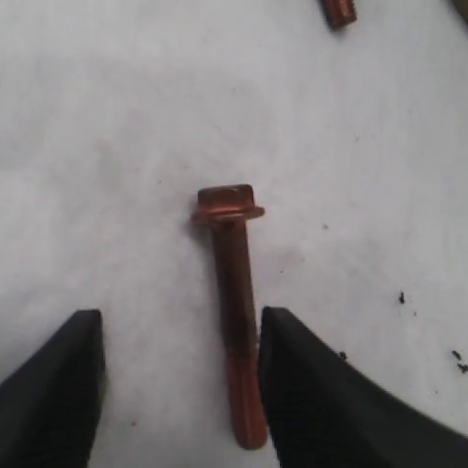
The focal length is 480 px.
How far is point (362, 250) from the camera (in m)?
0.175
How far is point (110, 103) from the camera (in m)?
0.139
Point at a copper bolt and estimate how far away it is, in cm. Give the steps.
Location: (225, 207)
Edge pixels: (227, 186), (230, 408)
Size in the image = √((230 − 227)² + (408 − 186)²) = 222 px
Real size ≈ 6.6 cm
Distance from the camera = focal length × real size / size in the image = 480 × 6.6 / 222 = 14.3 cm
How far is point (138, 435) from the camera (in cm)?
13.6
